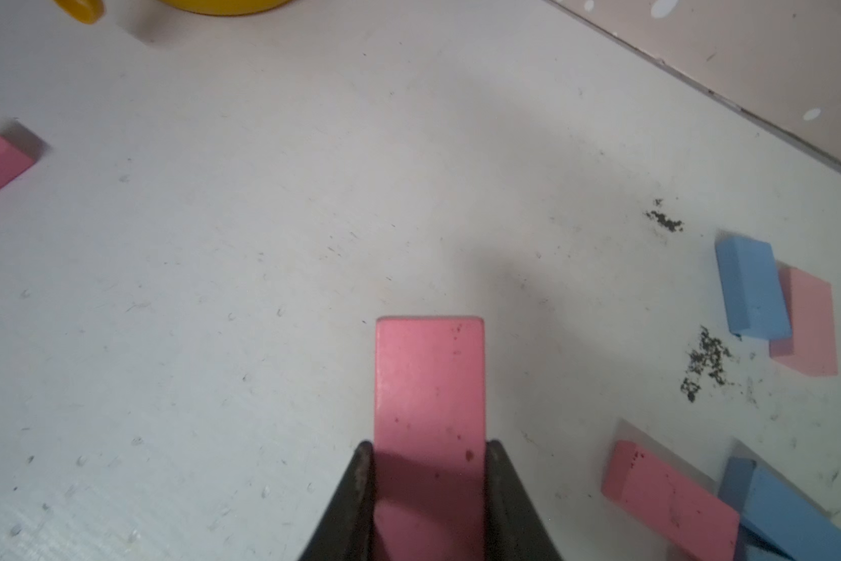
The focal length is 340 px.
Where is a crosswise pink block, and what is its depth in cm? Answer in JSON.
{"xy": [808, 352], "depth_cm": 20.9}
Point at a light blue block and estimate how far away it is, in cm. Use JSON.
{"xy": [757, 318], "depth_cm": 21.3}
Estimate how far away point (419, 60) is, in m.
0.259
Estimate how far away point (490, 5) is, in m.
0.292
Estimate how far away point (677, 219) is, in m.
0.246
